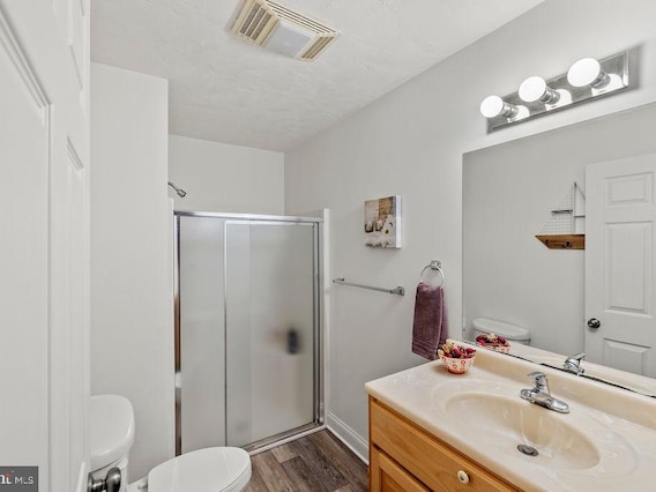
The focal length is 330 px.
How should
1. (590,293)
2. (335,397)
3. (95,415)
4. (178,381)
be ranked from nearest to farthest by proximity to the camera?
(590,293), (95,415), (178,381), (335,397)

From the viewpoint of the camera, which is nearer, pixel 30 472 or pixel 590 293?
pixel 30 472

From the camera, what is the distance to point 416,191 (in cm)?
174

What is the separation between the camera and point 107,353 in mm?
1613

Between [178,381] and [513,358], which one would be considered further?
[178,381]

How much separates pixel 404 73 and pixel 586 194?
3.46 ft

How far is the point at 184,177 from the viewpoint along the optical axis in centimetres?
268

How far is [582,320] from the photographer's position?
1.15 m

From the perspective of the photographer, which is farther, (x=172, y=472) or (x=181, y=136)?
(x=181, y=136)

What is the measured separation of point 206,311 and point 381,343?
112 cm

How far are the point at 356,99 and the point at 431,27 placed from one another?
27.8 inches

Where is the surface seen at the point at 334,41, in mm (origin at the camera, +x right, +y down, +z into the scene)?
(28, -905, 1443)

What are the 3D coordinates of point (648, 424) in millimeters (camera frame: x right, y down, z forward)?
(949, 528, 967)

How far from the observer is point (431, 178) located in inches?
65.4

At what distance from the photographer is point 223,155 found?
9.39 ft

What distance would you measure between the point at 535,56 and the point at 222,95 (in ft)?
5.27

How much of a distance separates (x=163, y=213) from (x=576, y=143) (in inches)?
73.9

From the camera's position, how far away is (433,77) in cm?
165

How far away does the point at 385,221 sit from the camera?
189 cm

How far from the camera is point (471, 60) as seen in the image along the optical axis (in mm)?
1474

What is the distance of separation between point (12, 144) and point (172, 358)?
74.2 inches

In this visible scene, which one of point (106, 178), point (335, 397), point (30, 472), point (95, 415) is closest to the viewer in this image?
point (30, 472)

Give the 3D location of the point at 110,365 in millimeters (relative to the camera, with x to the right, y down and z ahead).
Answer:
(-1078, 592, 1617)
